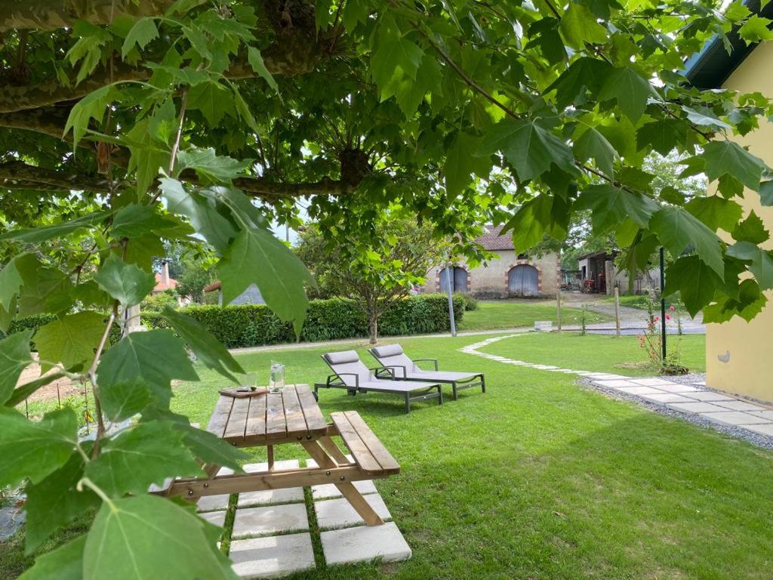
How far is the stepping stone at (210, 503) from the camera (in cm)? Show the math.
Edges: (196, 505), (229, 501)
Actual size ≈ 28.0 cm
Size in pixels = sqrt((229 - 196)^2 + (505 - 501)^2) = 33 px
Focal length ≈ 540 px
Distance = focal length * actual size / size in pixels = 540 * 28.0 / 33 = 458.2 cm
